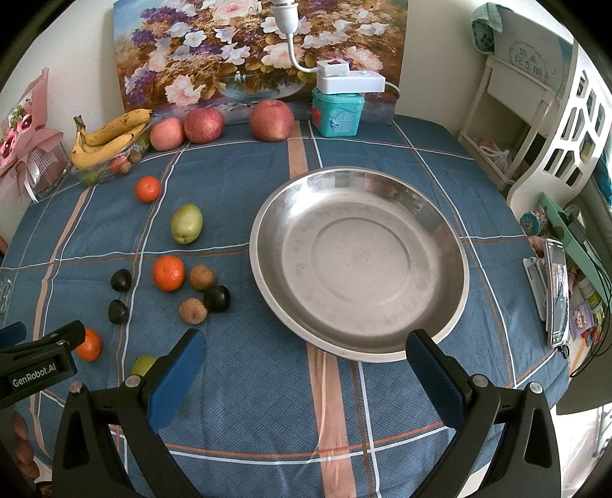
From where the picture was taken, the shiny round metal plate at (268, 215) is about 23 cm away.
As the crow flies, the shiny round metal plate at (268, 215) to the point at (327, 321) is 12 cm.
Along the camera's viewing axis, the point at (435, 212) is 25 cm out.
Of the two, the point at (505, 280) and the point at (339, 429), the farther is the point at (505, 280).
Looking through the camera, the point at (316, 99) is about 33 cm away.
